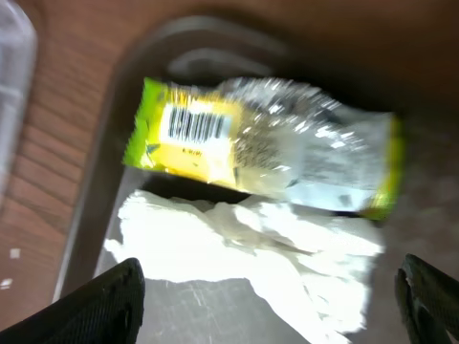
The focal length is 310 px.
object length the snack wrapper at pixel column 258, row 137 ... 12.8 centimeters
